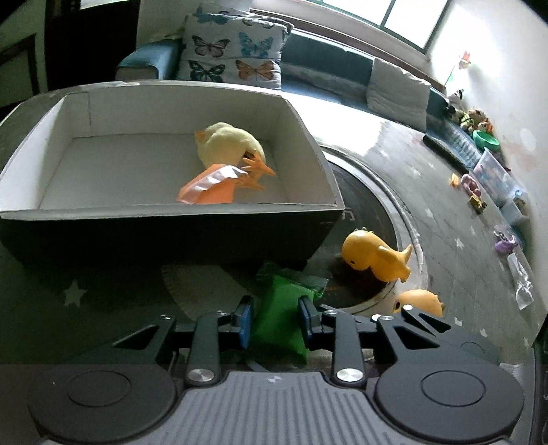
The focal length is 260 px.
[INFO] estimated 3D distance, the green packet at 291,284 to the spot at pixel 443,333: 11 cm.
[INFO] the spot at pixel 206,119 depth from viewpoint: 28 cm.
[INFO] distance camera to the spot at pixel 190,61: 110 cm.
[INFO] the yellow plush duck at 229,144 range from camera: 21 cm.
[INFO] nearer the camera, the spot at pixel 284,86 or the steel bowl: Not visible.
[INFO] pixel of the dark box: 171,233
